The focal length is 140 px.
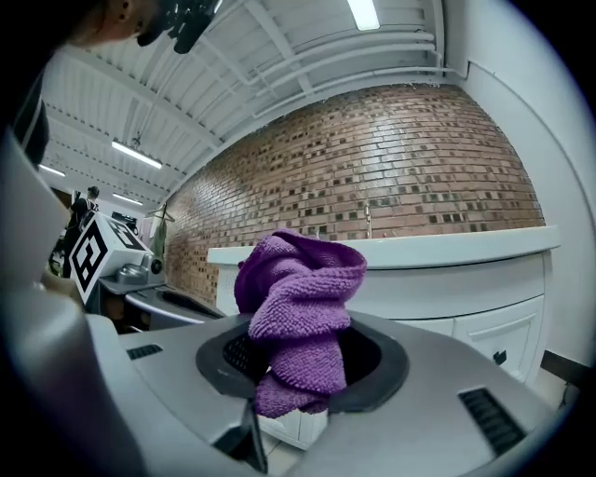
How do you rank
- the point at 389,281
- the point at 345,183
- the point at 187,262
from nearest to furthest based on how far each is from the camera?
1. the point at 389,281
2. the point at 345,183
3. the point at 187,262

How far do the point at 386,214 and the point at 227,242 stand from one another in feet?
4.044

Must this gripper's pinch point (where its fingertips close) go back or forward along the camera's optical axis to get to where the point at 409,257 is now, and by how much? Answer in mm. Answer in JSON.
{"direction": "forward", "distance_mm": 82}

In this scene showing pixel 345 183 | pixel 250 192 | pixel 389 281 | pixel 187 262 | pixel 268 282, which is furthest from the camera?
pixel 187 262

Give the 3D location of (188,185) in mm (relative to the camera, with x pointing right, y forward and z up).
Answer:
(-2200, 2228, 1068)

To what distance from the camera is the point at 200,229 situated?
1.508 m

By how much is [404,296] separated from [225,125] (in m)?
2.853

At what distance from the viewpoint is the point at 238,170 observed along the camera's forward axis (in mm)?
1395

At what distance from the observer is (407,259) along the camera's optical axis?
0.621ft

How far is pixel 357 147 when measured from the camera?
2.696ft

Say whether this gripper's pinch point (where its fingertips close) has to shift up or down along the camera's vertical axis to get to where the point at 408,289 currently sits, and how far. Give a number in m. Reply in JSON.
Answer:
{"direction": "down", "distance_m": 0.035}

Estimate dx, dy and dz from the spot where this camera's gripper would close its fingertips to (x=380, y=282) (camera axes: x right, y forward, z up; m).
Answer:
(0.155, 0.129, -0.026)

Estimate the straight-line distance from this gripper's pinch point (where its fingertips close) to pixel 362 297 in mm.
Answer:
193

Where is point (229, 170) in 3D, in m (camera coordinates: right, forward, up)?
(-0.864, 1.500, 0.841)

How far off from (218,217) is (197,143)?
2004 mm

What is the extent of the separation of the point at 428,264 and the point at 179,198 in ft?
11.927

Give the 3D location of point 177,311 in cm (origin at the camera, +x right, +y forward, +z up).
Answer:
(-11.1, 9.4, -6.4)

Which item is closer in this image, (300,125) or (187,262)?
(300,125)

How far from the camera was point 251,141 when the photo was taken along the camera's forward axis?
1.459 metres

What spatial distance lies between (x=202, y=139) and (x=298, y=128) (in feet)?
5.934

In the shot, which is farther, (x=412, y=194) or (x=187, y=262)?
(x=187, y=262)

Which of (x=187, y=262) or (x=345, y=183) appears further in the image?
(x=187, y=262)

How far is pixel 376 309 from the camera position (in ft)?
0.742

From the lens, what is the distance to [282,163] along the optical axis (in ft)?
3.583

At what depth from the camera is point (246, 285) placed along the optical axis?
0.096 meters

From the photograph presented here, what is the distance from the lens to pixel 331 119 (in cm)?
98.9

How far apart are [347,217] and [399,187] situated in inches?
13.50
